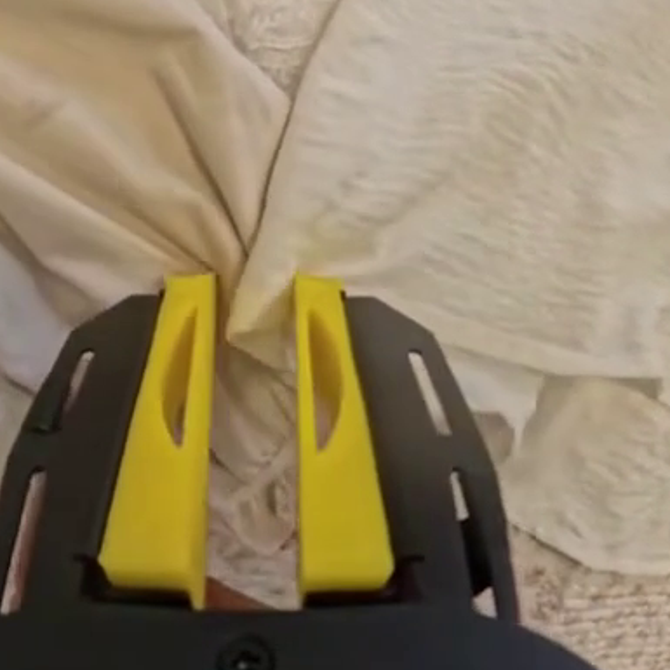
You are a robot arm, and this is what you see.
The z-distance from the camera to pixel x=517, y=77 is 0.210 meters.
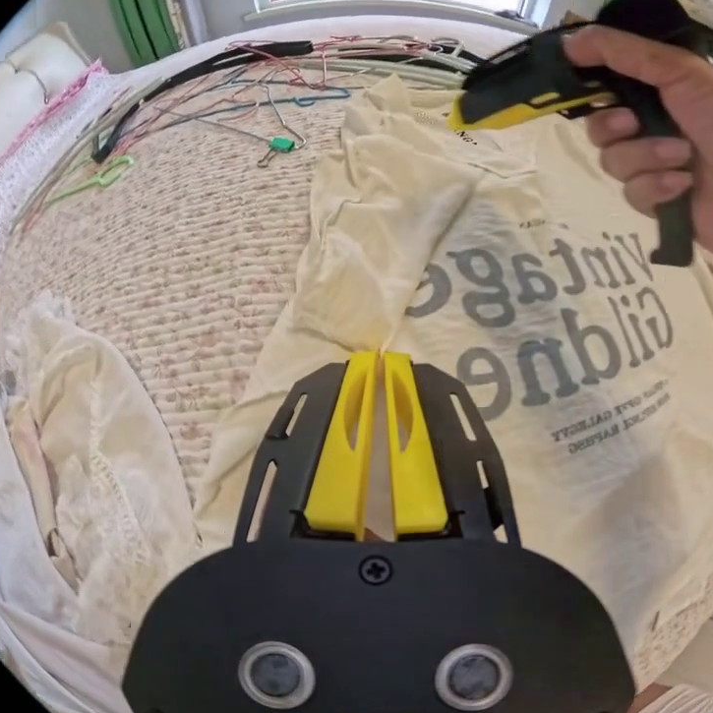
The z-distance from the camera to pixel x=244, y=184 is 0.254 meters.
